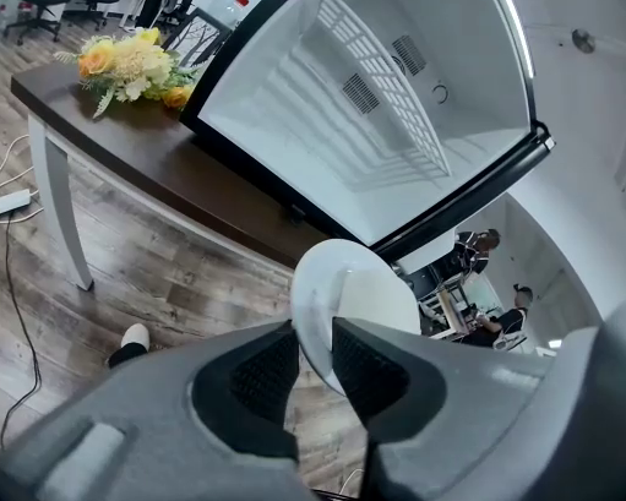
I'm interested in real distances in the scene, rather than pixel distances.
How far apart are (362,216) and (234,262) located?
0.890 m

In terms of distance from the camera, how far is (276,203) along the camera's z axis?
0.301 m

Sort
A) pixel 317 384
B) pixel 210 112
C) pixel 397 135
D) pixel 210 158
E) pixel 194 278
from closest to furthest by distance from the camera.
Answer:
pixel 210 112
pixel 210 158
pixel 397 135
pixel 194 278
pixel 317 384

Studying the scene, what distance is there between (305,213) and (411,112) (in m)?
0.254

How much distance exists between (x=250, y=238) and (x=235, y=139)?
0.438 ft

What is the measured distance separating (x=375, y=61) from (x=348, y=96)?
149mm

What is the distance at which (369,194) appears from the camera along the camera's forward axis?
436 millimetres

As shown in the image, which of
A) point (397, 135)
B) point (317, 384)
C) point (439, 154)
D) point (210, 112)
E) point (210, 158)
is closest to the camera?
point (210, 112)

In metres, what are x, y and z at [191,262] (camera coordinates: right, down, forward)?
(-0.623, 0.073, 0.865)

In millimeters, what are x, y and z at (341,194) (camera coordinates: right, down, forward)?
(65, -130, 410)

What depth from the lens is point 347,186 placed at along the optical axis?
0.472 m

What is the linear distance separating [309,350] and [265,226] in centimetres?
19.0

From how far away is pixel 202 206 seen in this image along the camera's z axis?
7.60 inches

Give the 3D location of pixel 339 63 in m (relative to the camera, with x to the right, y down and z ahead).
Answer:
(0.052, -0.382, 0.265)

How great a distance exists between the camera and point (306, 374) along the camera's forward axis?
3.505ft

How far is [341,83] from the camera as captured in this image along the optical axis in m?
0.300

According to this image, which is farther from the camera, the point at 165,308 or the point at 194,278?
the point at 194,278

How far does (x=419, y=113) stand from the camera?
207 millimetres

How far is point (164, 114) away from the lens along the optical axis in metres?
0.191

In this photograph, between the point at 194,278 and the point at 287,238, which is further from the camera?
the point at 194,278

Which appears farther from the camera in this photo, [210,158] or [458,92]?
[458,92]

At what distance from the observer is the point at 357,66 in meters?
0.270

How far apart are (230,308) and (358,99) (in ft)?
3.360
